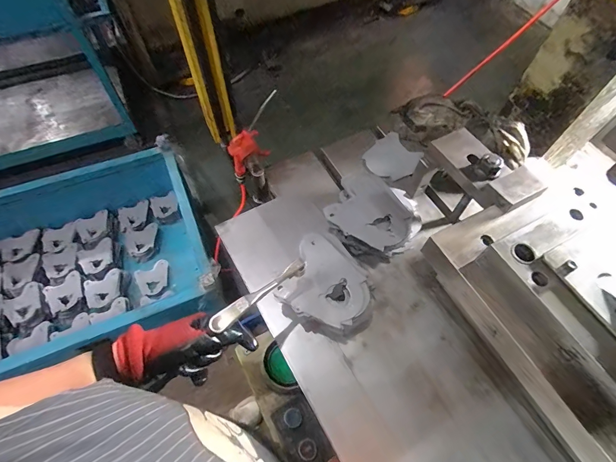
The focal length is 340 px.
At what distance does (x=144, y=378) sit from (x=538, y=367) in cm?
48.4

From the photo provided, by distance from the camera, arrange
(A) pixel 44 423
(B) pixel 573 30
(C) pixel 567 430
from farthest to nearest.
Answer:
(B) pixel 573 30 > (C) pixel 567 430 > (A) pixel 44 423

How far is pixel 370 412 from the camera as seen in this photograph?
51.8cm

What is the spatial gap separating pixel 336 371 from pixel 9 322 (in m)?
1.387

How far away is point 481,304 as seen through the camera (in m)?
0.465

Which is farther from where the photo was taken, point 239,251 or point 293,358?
point 239,251

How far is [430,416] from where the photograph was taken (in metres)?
0.517

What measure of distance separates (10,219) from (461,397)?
5.634ft

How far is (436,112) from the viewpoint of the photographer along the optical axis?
787 millimetres

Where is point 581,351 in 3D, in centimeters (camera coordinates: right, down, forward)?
(31.8, 14.1, 39.1)

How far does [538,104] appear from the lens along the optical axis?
0.756 m

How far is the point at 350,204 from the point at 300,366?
294mm

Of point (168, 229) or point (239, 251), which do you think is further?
point (168, 229)

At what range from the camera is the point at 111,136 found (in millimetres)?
1817

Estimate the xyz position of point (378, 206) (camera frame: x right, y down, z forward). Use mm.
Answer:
(128, -44, 613)

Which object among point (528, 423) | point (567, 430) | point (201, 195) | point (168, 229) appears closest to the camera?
point (567, 430)

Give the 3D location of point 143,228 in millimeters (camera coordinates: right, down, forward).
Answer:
(-745, -13, 1525)

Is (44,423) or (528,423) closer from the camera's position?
(44,423)

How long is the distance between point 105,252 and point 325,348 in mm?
1263

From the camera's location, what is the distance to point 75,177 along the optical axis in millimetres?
1374

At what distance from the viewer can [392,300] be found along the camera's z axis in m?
0.602

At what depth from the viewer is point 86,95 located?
2057mm

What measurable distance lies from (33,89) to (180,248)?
4.753 ft
